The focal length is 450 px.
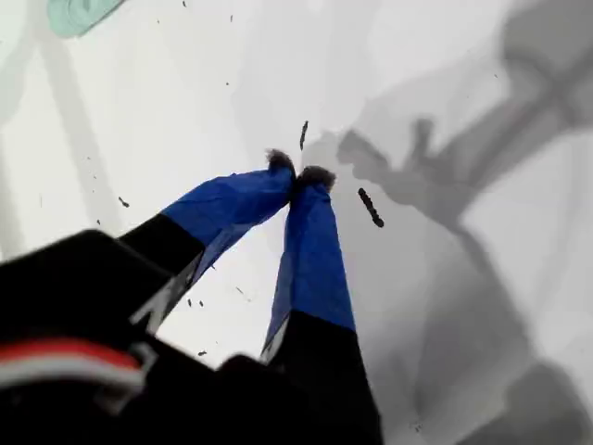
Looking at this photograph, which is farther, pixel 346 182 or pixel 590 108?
pixel 346 182

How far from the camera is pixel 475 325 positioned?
0.515ft

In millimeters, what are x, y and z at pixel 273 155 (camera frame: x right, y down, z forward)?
(-8, -28, 190)

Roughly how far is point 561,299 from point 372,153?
0.248 feet

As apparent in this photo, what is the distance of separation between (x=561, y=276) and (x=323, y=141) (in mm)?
91

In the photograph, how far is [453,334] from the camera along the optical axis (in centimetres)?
16.3

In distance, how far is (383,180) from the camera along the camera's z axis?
0.163 metres

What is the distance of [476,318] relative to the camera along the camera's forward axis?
15.6cm

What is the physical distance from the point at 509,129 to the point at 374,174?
46 millimetres

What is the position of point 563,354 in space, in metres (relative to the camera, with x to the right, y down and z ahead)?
(0.084, 0.041, 0.142)

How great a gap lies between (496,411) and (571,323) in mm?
43

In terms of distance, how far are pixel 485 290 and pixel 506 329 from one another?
14mm

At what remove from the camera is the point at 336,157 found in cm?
17.2

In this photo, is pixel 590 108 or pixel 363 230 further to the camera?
pixel 363 230

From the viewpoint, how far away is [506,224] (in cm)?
14.3

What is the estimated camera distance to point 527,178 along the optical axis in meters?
0.136

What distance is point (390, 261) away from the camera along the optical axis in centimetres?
17.0

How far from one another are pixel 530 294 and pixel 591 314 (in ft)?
0.055

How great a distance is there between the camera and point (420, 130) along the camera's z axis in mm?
151

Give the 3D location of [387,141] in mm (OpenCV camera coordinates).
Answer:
(33, -28, 159)
